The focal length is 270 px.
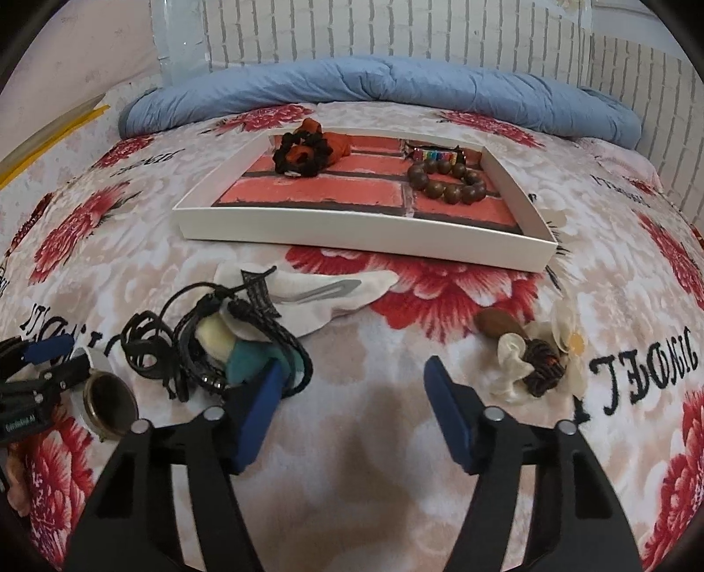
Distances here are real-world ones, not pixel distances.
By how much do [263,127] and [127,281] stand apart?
44.7 cm

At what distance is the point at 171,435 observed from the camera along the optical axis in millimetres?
64

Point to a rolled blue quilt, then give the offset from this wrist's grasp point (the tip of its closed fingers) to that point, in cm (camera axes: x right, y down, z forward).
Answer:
(374, 88), offset (5.8, -59.2, 47.0)

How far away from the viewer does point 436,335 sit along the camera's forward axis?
0.520 feet

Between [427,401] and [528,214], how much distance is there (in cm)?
20.4

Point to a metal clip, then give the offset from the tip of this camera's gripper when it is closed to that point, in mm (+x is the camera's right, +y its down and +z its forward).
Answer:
(317, 290), offset (-23, -35, 36)

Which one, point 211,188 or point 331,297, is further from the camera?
point 211,188

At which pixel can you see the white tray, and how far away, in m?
[365,235], 0.192 m

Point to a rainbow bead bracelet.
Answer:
(433, 154)

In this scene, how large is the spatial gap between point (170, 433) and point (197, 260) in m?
0.174

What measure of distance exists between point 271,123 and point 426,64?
1.775ft

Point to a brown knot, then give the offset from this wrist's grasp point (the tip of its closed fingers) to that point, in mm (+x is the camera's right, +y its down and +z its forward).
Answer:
(541, 361), offset (103, 3, -10)

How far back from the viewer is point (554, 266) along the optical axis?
0.206 metres

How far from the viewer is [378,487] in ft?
0.332

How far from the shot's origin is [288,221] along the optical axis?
0.620ft

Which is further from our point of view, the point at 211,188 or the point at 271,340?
the point at 211,188

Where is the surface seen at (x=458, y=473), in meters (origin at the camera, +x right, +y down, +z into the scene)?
(0.052, 0.091, 0.103)

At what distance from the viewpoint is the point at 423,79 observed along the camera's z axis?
1.879 feet

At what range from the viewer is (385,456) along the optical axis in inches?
4.42

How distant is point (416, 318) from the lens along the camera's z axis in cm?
16.6

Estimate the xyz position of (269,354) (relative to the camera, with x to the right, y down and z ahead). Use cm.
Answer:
(-4.0, 3.1, 12.3)

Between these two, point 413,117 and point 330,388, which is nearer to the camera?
point 330,388

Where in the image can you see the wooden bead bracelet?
(449, 180)
